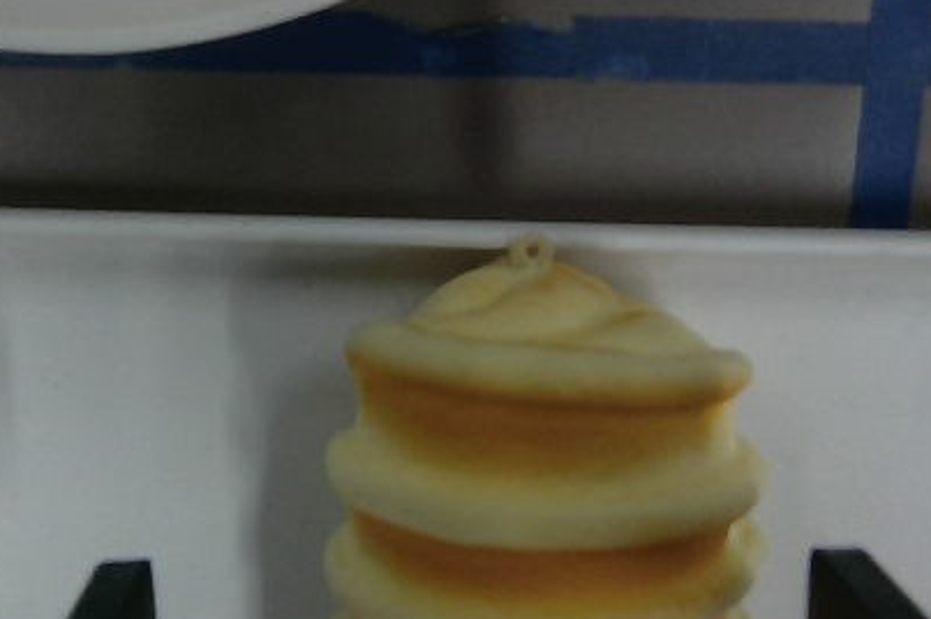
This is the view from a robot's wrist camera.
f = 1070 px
For the jaws to reach the bread located at (541, 516), they need to travel 0.3 inches to the right, 0.7 inches up and 0.7 inches back.
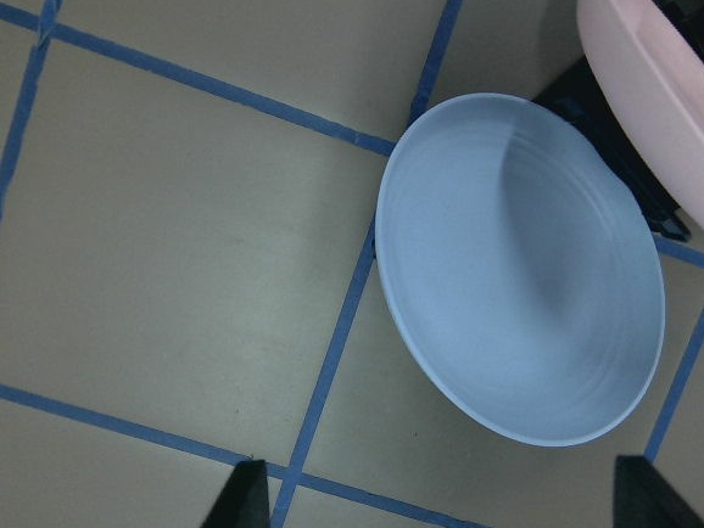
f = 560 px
For the jaws to reach the blue plate located at (524, 267), they need to travel 2.7 inches to the right, 1.4 inches up and 7.9 inches forward.
